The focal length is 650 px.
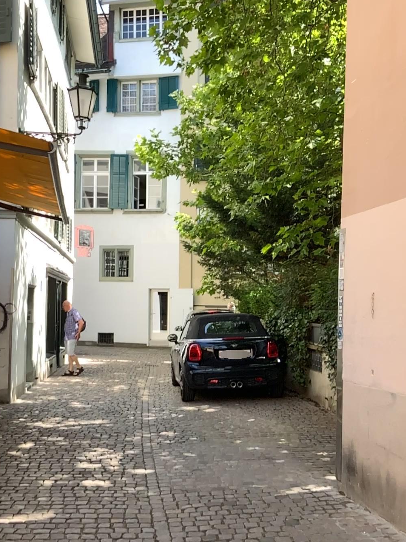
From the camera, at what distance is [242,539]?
13.0ft

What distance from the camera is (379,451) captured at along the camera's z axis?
4.46 metres

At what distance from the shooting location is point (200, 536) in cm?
402

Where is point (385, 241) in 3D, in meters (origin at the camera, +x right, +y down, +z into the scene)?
(1.27, -0.20, 4.50)

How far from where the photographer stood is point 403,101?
4306mm

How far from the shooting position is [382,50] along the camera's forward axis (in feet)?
15.3

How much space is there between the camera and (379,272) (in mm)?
4594

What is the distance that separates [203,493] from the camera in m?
4.89

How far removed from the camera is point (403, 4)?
4367 millimetres

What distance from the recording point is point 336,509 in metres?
4.51
